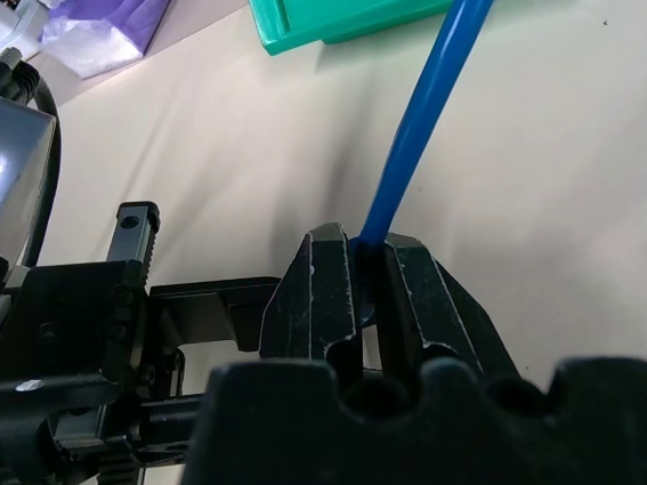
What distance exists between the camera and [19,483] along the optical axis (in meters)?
0.103

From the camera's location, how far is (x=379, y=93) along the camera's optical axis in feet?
0.626

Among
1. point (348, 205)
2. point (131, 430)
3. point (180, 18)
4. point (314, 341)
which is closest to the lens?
point (314, 341)

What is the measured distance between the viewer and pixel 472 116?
160 mm

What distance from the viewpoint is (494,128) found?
0.154 meters

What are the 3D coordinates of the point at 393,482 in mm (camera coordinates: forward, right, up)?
(46, 7, -24)

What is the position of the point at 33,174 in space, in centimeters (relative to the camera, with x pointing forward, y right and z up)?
(7.7, -5.0, 1.2)

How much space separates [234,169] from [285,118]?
1.39 inches

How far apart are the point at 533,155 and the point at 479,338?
3.66 inches

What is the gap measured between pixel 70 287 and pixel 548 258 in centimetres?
12.9

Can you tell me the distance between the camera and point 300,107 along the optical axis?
21.3 cm

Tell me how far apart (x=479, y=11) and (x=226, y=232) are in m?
0.154

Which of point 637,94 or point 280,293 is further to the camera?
point 637,94

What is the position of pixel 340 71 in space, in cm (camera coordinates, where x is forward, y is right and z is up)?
(20.9, 0.8, 8.1)

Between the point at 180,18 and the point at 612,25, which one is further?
the point at 180,18

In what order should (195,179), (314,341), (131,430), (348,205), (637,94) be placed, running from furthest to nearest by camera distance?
(195,179) > (348,205) > (637,94) > (131,430) > (314,341)

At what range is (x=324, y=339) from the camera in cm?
6.6

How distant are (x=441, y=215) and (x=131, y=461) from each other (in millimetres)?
114

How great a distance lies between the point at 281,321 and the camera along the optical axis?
7.4cm

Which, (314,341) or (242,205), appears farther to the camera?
(242,205)

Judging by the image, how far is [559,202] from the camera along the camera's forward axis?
0.132m

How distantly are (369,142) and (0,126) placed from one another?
13.4 cm

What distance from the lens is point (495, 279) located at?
0.132m
